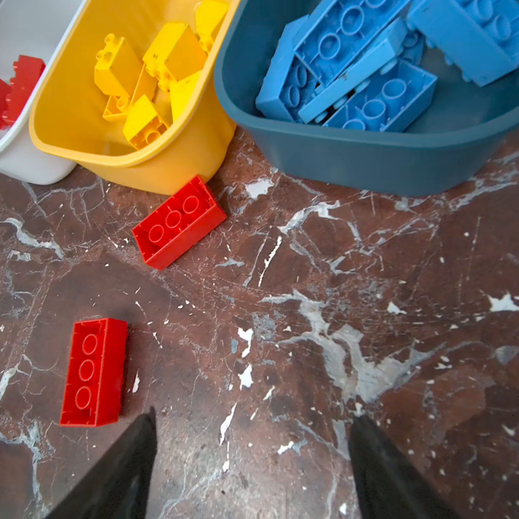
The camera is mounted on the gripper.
- In the gripper frame, what is the left/right and up/down move toward the yellow brick seen at (119,63)? Give it in mm. Positive means right and down.
= -105, -116
- What is the fingertip distance to the yellow tub seen at (70,130)? Give it in mm.
= 275
